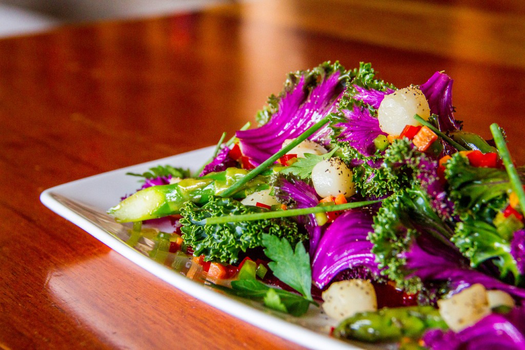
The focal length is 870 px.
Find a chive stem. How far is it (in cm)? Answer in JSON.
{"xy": [286, 212], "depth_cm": 37.6}
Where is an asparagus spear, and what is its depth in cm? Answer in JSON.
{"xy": [183, 194], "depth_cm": 43.6}
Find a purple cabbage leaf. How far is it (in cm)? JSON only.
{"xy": [296, 111], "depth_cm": 47.1}
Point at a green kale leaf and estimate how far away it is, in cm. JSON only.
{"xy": [230, 232], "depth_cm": 38.8}
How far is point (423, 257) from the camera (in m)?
0.343
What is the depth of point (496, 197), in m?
0.348
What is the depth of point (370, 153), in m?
0.385
